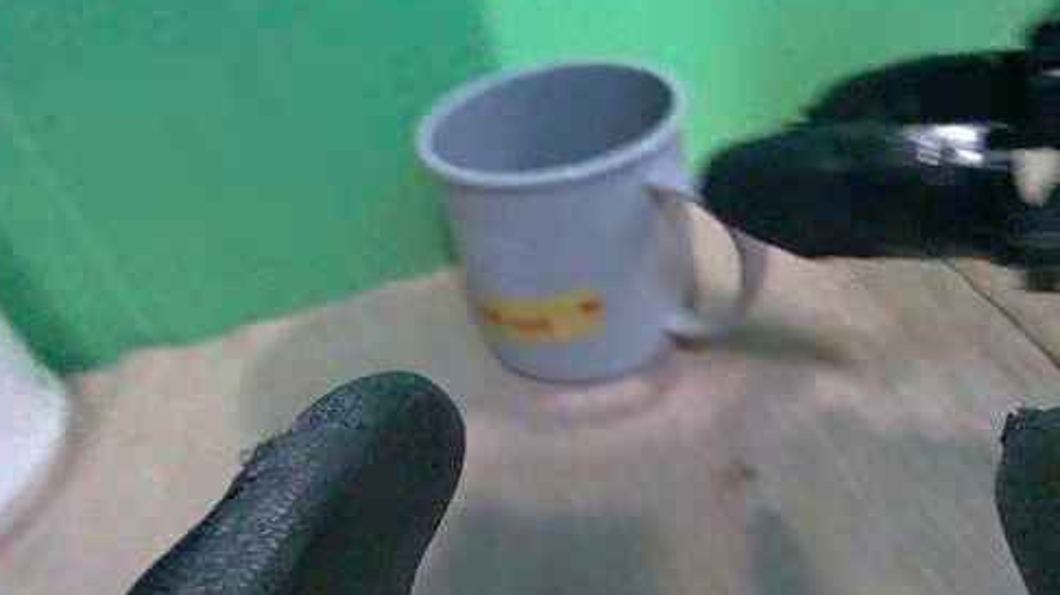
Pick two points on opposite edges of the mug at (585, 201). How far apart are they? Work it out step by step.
Real span ≈ 11.0 cm
Edge pixels: (531, 68), (651, 359)
Span in the image = sqrt((651 - 531)^2 + (359 - 68)^2) = 315 px
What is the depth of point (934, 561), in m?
0.238
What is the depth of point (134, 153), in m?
0.315
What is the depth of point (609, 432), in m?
0.290
